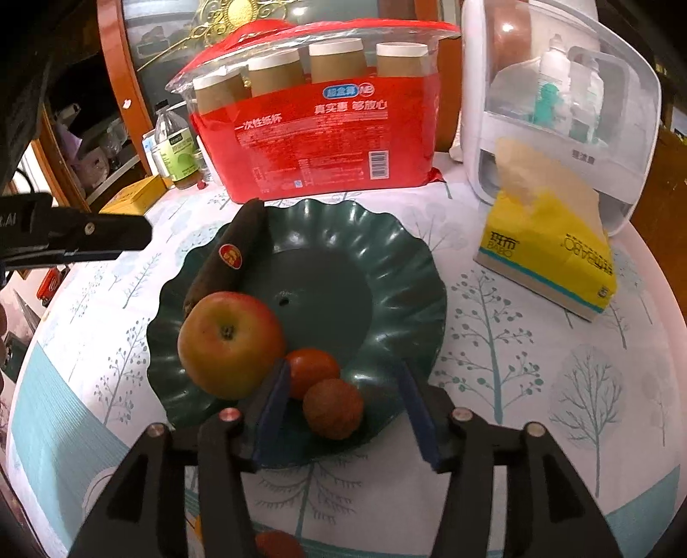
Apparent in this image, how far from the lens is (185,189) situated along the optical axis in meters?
0.429

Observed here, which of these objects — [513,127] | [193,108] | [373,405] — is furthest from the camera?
[193,108]

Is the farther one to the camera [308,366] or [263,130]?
[263,130]

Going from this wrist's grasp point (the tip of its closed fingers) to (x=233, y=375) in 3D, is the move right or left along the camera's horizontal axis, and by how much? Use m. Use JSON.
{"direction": "left", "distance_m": 0.061}

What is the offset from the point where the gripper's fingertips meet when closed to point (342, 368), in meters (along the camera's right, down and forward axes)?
(-0.002, 0.012, 0.039)

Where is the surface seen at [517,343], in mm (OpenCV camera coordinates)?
(130, 36, 164)

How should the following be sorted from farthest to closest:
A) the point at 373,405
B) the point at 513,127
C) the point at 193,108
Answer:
the point at 193,108 → the point at 513,127 → the point at 373,405

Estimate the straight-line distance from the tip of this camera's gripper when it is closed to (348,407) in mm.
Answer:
21

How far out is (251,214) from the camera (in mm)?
236

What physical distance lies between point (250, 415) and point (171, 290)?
19.1 cm

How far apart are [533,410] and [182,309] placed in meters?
0.292

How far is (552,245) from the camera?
15.4 cm

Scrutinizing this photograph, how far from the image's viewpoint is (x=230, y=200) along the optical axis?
1.153 feet

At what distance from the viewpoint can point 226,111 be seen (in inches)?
8.15

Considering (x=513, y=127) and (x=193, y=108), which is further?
(x=193, y=108)

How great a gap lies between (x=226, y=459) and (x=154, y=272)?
0.312 m

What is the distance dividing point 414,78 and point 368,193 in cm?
15.6

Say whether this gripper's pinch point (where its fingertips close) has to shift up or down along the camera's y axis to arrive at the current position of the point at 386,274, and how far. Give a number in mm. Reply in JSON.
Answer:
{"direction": "up", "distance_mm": 53}

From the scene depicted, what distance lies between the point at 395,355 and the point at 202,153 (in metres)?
0.476

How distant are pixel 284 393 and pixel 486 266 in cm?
19.8

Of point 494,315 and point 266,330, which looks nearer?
point 266,330

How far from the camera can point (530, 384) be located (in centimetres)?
14.3

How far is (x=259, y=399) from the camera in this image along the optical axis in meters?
0.087

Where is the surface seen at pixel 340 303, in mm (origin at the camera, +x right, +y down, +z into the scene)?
(-3, 6, 202)

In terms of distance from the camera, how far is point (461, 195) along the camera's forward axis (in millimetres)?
291

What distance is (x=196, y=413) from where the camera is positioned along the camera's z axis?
14.2 cm

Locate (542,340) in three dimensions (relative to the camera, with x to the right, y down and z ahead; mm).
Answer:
(156, 35, 161)
